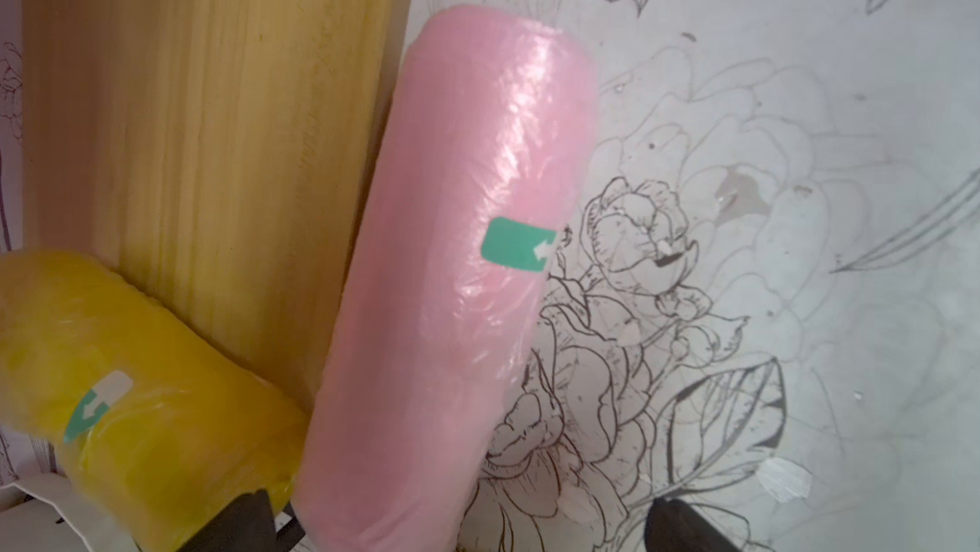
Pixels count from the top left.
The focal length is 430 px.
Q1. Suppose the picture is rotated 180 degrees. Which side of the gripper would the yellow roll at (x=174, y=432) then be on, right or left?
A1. Right

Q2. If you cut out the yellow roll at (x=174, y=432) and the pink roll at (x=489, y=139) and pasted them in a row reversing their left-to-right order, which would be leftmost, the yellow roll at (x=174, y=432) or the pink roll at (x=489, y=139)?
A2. The pink roll

